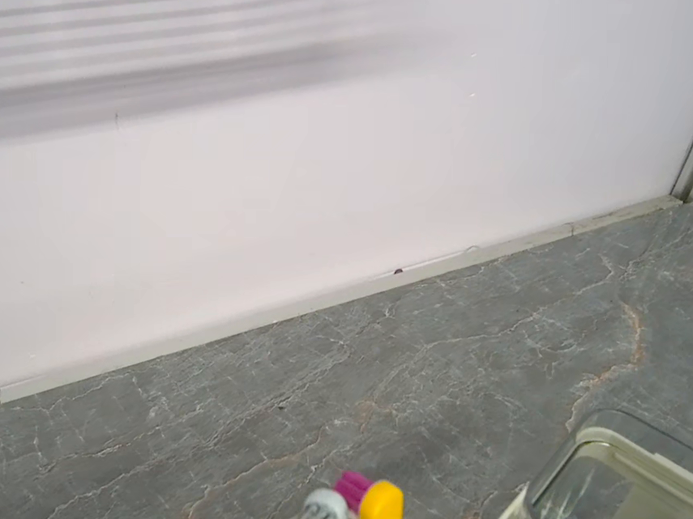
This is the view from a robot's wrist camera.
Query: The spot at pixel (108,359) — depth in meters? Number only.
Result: 0.407
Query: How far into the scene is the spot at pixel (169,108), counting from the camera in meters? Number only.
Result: 0.375
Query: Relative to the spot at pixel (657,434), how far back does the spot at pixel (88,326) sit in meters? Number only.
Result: 0.167
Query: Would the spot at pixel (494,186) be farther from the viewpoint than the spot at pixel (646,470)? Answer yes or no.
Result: yes
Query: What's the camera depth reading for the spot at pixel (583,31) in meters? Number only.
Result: 0.530
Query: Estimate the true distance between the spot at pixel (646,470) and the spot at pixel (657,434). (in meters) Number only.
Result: 0.021
